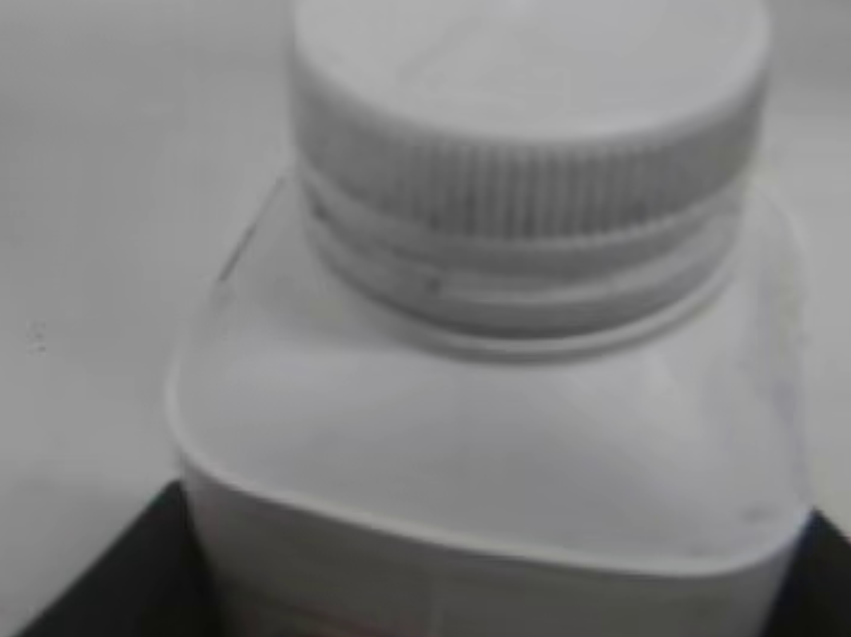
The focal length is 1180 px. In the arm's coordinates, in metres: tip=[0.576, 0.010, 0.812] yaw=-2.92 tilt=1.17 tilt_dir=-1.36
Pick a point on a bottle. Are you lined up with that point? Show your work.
Bottle: at (497, 525)
Spot straight below the gripper: (475, 570)
Offset right in the image ≈ 0.000 m
Offset up in the image ≈ -0.012 m (measured parallel to the ground, though from here the point appears above the landing spot)
Image right, in the arm's axes = (cos(yaw), sin(yaw)) = (cos(-2.92), sin(-2.92)) = (-0.976, -0.220)
Image up, in the arm's axes = (-sin(yaw), cos(yaw)) = (0.220, -0.976)
Move = offset right * image right + offset up * image up = 0.000 * (-0.976, -0.220) + (-0.012) * (0.220, -0.976) = (-0.003, 0.012) m
Goal = tip + move = (0.576, 0.010) + (-0.003, 0.012) = (0.573, 0.022) m
Length of the move = sqrt((-0.003)^2 + 0.012^2) = 0.012 m
Lined up (within 0.02 m)? 0.012 < 0.02, so yes
